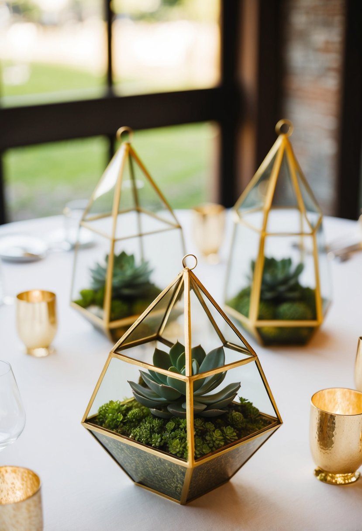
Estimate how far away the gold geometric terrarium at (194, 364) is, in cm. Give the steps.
Endpoints: (241, 334), (114, 461)
Real size ≈ 22.3 cm
Size in the image = √((241 - 114)² + (461 - 334)²) = 180 px
Focal length ≈ 670 px
Depth = focal length × real size / size in the image = 670 × 22.3 / 180 = 83.0 cm
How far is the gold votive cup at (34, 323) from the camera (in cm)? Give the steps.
Endpoints: (36, 289), (36, 357)
Real size ≈ 12.4 cm
Size in the image = 357 - 289 = 68 px
Depth = focal length × real size / size in the image = 670 × 12.4 / 68 = 122.2 cm
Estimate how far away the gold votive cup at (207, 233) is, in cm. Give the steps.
Endpoints: (210, 203), (210, 263)
Real size ≈ 15.3 cm
Size in the image = 263 - 203 = 60 px
Depth = focal length × real size / size in the image = 670 × 15.3 / 60 = 170.8 cm
